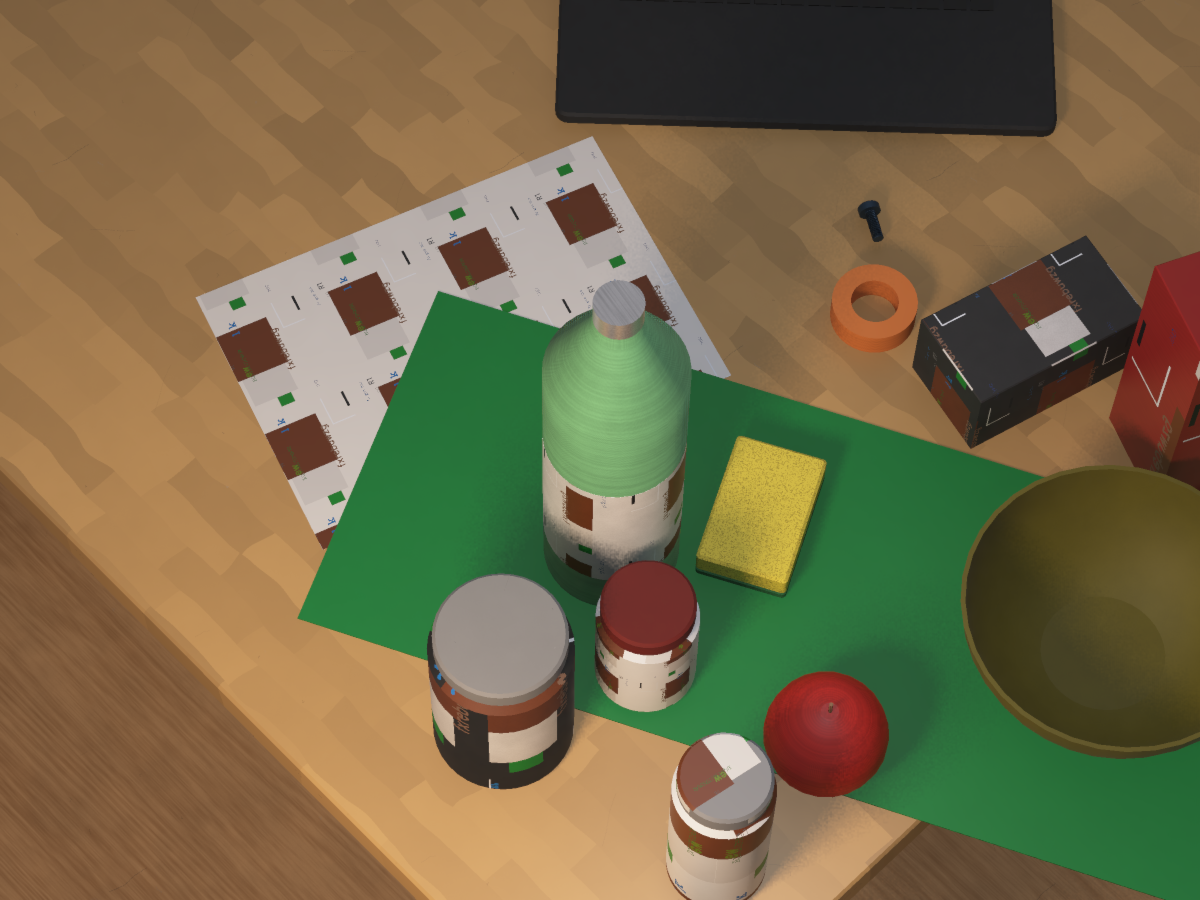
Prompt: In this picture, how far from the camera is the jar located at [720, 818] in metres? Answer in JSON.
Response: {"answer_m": 1.96}

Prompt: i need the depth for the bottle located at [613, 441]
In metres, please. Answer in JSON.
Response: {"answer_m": 1.98}

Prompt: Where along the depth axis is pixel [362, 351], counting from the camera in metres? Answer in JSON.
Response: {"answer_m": 2.27}

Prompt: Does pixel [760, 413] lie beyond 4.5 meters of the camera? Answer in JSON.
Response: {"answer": false}

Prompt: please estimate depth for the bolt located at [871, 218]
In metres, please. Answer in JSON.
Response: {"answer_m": 2.31}

